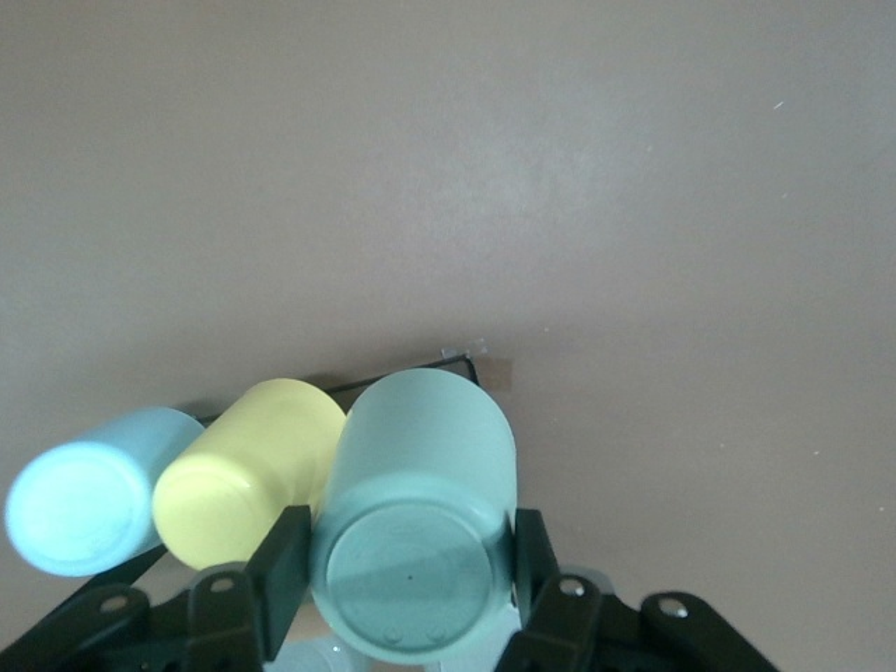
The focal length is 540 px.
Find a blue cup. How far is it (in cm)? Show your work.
Position in the image: (412, 556)
Opposite edges: (321, 510), (510, 522)
Span in the image = √((510 - 321)² + (522 - 510)²) = 189 px
Real span ≈ 5.2 cm
Depth = focal length × real span / span in the image = 540 × 5.2 / 189 = 14.9 cm
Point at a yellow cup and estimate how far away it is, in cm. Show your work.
Position in the image: (262, 458)
Opposite edges: (174, 554), (334, 401)
Span in the image = √((334 - 174)² + (554 - 401)²) = 221 px
Real span ≈ 10.3 cm
Depth = focal length × real span / span in the image = 540 × 10.3 / 221 = 25.2 cm
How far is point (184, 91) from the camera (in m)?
0.350
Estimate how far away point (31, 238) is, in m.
0.365
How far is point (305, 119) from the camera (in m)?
0.352
